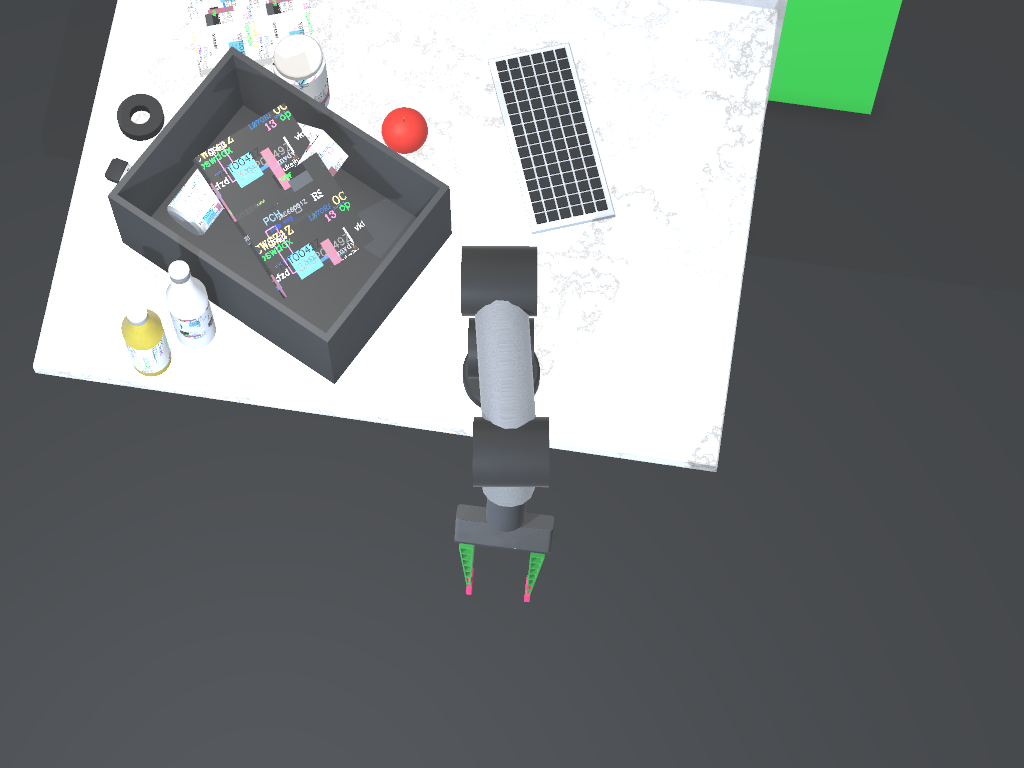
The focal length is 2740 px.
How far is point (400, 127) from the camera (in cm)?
415.7
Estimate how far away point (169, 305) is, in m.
3.971
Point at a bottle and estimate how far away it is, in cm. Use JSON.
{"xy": [146, 341], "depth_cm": 396.2}
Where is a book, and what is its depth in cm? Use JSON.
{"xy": [283, 200], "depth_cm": 397.7}
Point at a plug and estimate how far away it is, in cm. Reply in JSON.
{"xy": [117, 170], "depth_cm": 419.0}
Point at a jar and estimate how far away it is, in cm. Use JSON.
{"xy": [302, 66], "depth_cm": 410.4}
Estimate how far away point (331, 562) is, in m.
4.908
